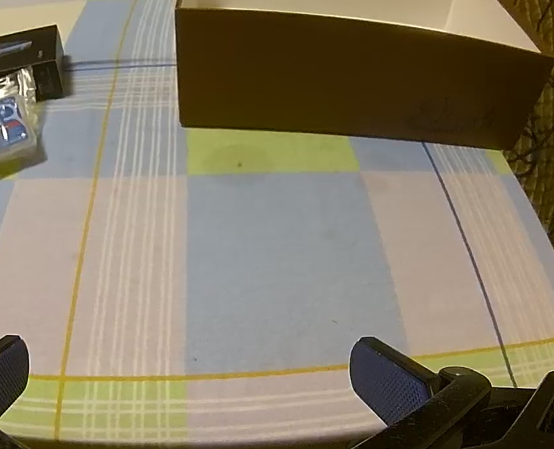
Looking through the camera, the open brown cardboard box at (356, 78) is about 39.5 cm away.
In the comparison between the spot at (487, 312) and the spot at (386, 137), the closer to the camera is the spot at (487, 312).
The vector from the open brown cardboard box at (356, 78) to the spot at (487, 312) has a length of 21.2 cm.
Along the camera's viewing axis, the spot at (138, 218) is 35.4 cm out.
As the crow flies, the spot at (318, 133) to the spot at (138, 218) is 18.3 cm.
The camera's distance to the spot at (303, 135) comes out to 43.8 cm.
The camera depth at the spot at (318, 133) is 44.1 cm.
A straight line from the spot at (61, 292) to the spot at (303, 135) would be 24.9 cm long.
